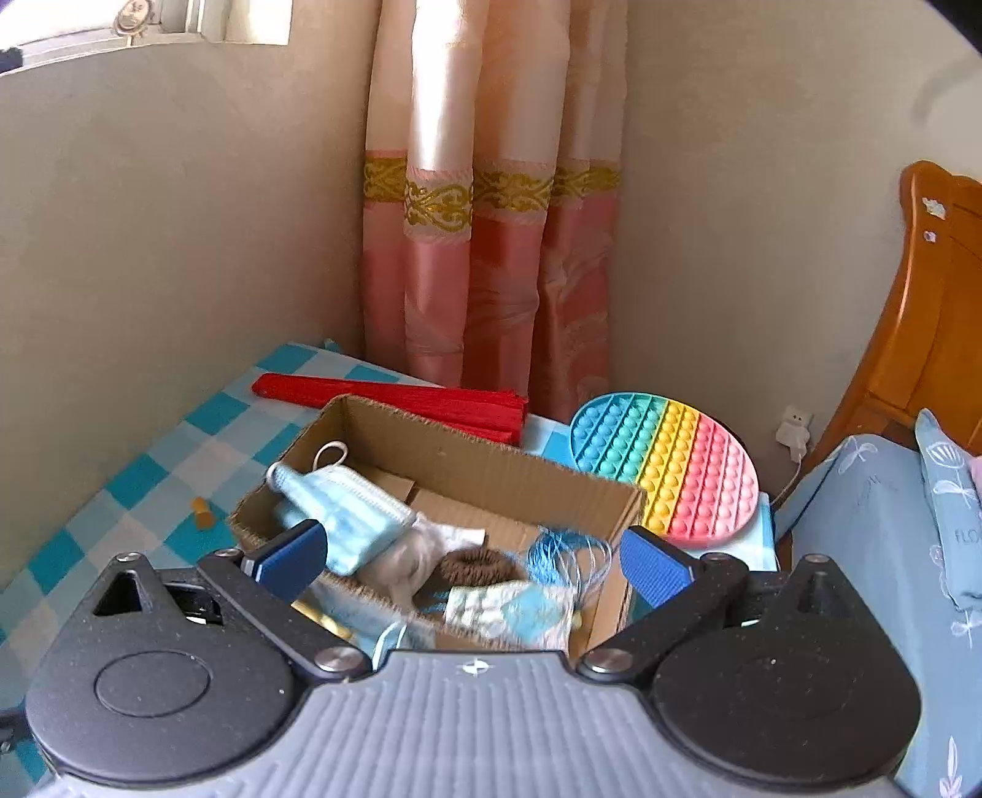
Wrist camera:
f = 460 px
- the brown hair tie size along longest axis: 5.0 centimeters
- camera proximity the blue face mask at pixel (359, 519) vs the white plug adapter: the blue face mask
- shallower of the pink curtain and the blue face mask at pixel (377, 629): the blue face mask
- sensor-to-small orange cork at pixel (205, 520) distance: 29.3 centimeters
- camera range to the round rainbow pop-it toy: 37.0 centimeters
